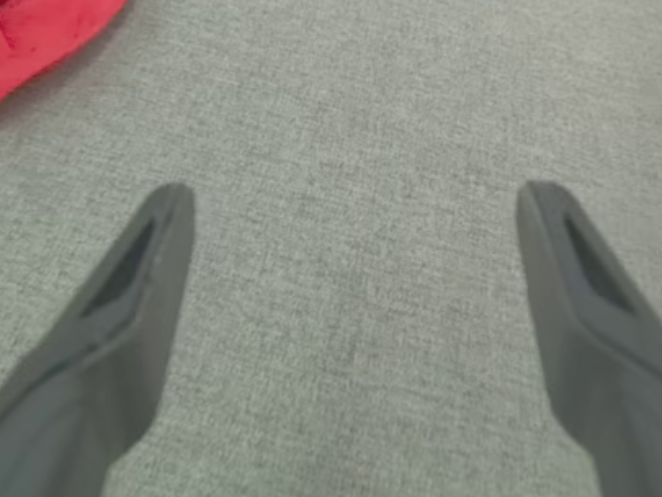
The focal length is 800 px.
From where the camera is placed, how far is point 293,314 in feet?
0.645

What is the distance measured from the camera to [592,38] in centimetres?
30.2

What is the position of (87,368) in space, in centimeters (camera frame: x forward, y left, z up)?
(8.1, 2.4, -1.2)

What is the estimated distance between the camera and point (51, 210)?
20.0cm

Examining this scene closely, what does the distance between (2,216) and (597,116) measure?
7.51 inches

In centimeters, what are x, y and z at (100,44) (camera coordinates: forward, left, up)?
(24.0, 7.0, 6.3)

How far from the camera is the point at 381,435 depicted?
0.603 ft

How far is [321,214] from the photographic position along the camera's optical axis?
216mm

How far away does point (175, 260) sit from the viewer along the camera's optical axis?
10.0cm

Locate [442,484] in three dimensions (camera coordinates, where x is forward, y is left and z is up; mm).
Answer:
(180, -25, -53)

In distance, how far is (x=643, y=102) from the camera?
27.9 cm

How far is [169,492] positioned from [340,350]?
0.051m

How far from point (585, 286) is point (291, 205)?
0.135 metres

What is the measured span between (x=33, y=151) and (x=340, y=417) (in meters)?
0.107

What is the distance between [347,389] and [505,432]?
39 millimetres

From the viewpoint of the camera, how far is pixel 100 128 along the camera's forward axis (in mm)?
219

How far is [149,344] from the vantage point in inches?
3.55

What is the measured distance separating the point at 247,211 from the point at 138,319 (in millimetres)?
126
